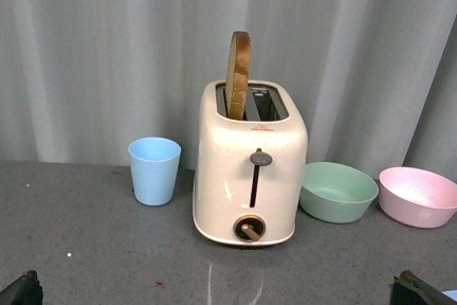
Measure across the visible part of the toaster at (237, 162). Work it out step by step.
Real span ≈ 13.0 cm
Endpoints: (197, 159), (304, 167)
Span in the image = √((304 − 197)² + (167 − 159)²) = 107 px
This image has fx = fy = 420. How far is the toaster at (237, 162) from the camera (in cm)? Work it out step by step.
Depth = focal length × real span / span in the image = 420 × 13.0 / 107 = 51.0 cm
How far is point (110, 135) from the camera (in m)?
0.744
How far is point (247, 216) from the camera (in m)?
0.523
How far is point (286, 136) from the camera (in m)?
0.484
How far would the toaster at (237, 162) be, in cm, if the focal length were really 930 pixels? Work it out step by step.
Depth = focal length × real span / span in the image = 930 × 13.0 / 107 = 113.0 cm
